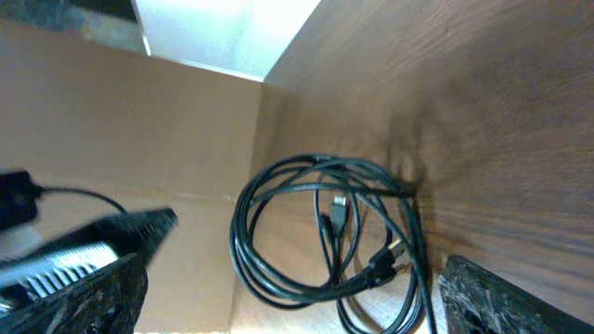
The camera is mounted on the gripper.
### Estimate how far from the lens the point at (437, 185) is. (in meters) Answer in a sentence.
The estimated depth of the point at (437, 185) from the camera is 0.239 meters.

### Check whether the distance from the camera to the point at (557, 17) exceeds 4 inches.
Yes.

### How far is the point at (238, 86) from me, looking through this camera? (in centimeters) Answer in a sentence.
The distance from the camera to the point at (238, 86) is 100.2 centimeters.

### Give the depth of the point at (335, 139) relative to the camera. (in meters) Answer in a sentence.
Along the camera's viewing axis, the point at (335, 139) is 0.427 meters out.

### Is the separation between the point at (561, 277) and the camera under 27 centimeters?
Yes.

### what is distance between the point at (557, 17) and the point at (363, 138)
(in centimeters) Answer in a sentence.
The real-world distance between the point at (557, 17) and the point at (363, 138) is approximately 20.4 centimeters.

